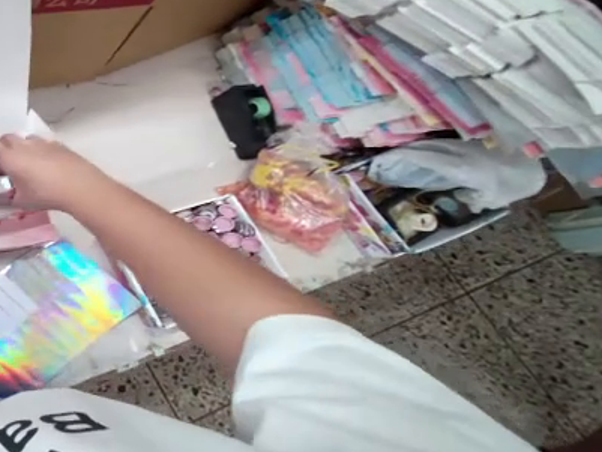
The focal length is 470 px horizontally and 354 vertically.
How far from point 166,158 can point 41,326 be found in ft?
1.32

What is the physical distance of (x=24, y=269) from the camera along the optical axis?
0.58 m

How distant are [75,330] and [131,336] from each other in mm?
79

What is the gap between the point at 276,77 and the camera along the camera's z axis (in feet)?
2.77

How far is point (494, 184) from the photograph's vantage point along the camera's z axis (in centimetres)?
94.4

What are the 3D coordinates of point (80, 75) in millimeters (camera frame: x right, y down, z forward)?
(-304, -314, 689)

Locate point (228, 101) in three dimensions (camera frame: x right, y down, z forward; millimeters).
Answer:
(-93, -268, 817)

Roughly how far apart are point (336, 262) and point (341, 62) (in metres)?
0.41

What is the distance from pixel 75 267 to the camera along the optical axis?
627 mm

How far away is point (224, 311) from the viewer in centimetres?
36.2

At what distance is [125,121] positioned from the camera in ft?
2.45

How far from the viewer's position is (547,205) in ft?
9.29

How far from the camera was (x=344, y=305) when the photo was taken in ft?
6.16

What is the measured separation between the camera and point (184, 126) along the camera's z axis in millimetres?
811

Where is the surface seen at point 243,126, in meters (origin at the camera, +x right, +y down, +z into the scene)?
(-0.073, -0.211, 0.831)
